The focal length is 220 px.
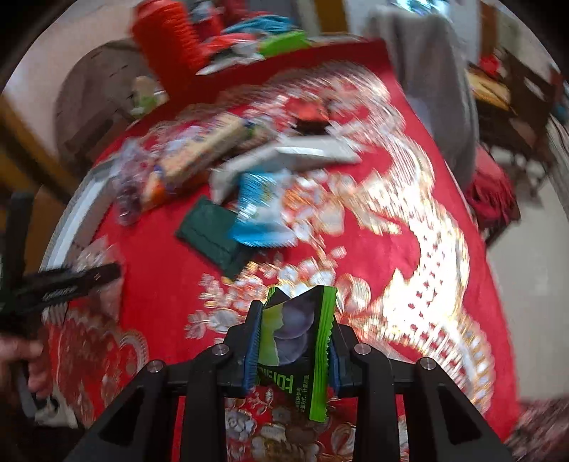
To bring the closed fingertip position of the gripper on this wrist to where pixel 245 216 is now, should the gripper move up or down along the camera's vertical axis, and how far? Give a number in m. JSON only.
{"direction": "up", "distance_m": 0.063}

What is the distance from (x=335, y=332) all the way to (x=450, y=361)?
0.098m

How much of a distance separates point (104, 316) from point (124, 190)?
6.42 inches

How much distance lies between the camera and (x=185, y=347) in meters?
0.155

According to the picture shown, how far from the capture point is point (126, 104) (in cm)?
74.0

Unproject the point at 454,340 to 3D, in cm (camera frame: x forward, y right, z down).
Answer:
(10.9, 11.6, 6.1)

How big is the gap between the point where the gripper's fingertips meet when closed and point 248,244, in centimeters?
6.0

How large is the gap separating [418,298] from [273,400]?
0.402ft

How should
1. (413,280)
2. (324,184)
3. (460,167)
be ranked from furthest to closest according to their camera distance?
1. (460,167)
2. (324,184)
3. (413,280)

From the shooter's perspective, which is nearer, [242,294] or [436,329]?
[436,329]

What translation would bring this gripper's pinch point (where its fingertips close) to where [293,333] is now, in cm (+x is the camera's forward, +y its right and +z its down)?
(-3.1, 0.2, 0.2)

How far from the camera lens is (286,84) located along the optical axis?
299 mm

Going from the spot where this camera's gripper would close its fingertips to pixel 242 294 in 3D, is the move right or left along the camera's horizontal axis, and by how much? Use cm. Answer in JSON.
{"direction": "left", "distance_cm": 3.5}

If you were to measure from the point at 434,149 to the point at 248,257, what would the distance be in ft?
0.775

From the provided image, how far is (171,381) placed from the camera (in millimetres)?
62

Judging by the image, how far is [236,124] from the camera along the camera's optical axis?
208 millimetres

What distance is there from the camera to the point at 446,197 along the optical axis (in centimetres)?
16.1

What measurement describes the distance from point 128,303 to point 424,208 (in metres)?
0.308

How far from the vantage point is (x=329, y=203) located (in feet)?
0.608

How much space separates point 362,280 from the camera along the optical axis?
0.149 m

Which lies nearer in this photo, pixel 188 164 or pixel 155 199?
pixel 188 164

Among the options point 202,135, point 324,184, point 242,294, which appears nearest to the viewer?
point 242,294

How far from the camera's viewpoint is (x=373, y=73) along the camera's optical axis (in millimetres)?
254

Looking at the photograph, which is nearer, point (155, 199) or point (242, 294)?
point (242, 294)

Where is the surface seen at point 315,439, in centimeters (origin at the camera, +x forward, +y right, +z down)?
(10.4, 2.0, 12.4)

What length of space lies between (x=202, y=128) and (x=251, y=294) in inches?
8.39

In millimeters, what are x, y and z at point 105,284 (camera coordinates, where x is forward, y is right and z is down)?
(173, -192, 35)
